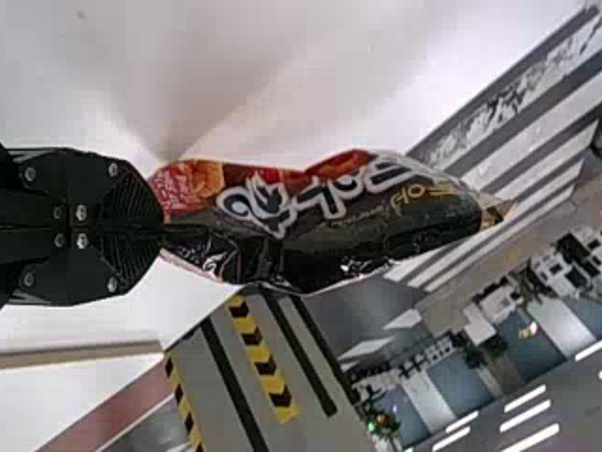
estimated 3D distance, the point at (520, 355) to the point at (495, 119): 12.13 meters
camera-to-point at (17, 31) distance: 0.21 meters
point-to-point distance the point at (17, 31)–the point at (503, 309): 9.57 meters
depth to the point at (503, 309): 8.54 meters
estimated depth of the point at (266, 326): 2.53 meters
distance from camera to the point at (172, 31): 0.25 meters
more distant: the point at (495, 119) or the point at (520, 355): The point at (520, 355)
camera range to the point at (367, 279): 3.85 meters
